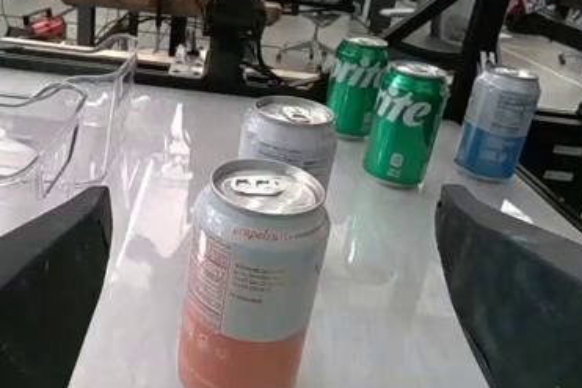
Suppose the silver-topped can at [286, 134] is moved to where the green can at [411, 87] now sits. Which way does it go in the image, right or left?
right
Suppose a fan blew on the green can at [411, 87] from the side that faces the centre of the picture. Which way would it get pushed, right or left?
right
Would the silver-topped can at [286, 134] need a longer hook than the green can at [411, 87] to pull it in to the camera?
no
